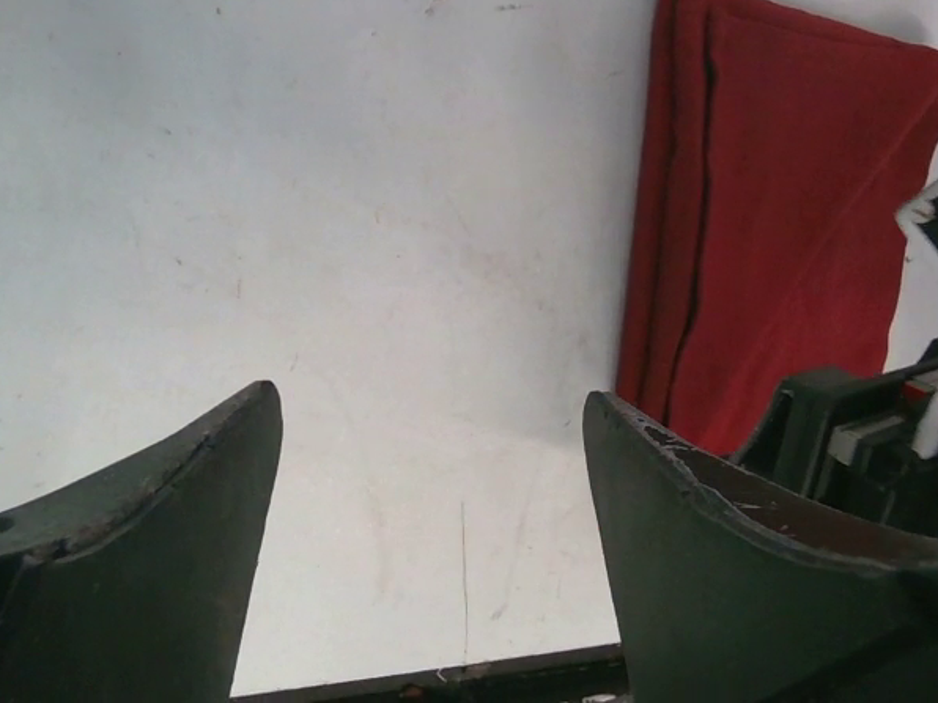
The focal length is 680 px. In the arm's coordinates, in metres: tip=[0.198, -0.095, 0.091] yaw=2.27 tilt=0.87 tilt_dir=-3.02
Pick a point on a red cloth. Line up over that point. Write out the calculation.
Red cloth: pixel (797, 104)
Where the gripper would land: (288, 343)
Error right in the image ≈ 0.269 m
Error up in the image ≈ 0.091 m
Image right, in the arm's axes = (cos(yaw), sin(yaw)) = (cos(2.27), sin(2.27)) = (-0.644, 0.765)
Image up, in the arm's axes = (-sin(yaw), cos(yaw)) = (-0.765, -0.644)
Move = error right × image right + error up × image up = 0.269 × (-0.644, 0.765) + 0.091 × (-0.765, -0.644) = (-0.243, 0.147) m
Target = tip + move = (0.198, -0.095) + (-0.243, 0.147) = (-0.045, 0.052) m
Distance to move = √((-0.243)² + 0.147²) = 0.284 m
Lined up before the move (within 0.02 m)? 0.284 ≥ 0.02, so no
